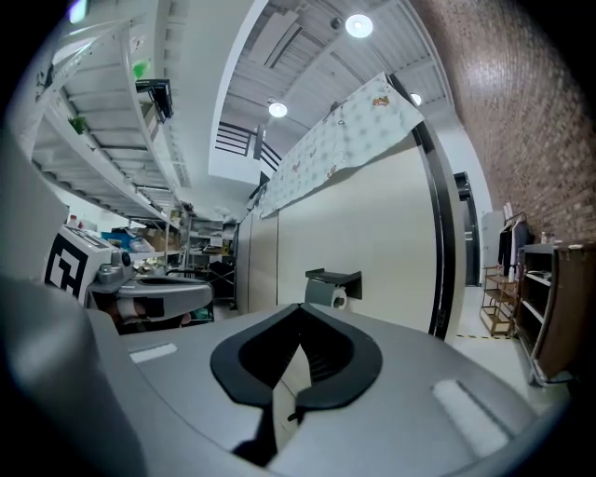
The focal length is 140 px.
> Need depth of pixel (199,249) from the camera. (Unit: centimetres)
304.6 cm
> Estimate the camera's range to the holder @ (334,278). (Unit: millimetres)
405 mm
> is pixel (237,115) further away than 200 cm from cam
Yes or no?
Yes
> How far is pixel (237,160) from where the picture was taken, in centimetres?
274.4 cm
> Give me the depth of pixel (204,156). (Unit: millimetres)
1919 mm
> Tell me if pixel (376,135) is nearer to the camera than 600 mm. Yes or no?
Yes
